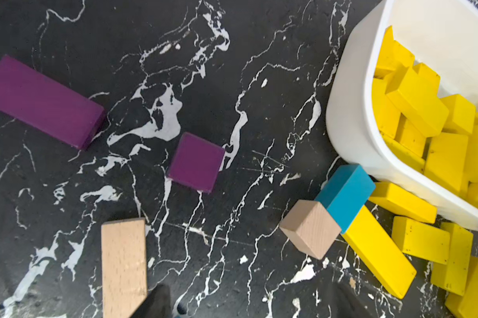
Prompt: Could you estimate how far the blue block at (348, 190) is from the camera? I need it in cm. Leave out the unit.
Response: 21.1

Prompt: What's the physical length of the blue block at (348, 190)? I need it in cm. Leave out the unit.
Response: 4.6

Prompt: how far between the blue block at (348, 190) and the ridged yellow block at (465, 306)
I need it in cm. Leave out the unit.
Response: 17.9

